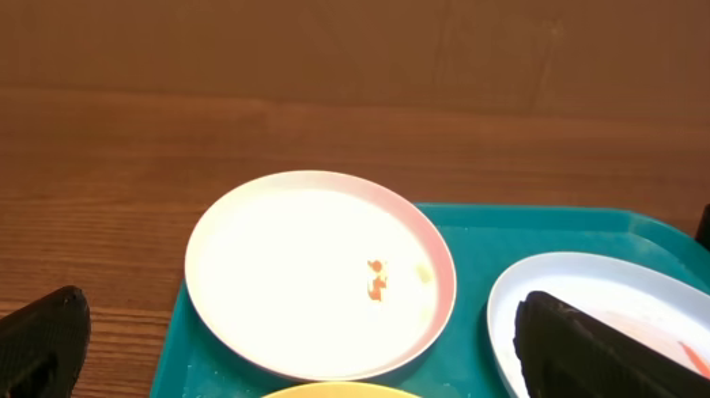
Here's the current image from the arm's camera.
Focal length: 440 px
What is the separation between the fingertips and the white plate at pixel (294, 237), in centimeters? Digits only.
25.7
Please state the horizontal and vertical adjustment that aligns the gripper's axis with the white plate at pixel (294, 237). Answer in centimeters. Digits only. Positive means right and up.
(-0.7, -14.0)
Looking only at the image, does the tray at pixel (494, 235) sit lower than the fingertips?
no
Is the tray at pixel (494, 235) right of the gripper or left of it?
right
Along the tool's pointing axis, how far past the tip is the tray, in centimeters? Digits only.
24.3
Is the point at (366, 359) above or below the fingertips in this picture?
below
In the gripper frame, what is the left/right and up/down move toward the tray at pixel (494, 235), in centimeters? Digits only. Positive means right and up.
(16.6, -16.0)
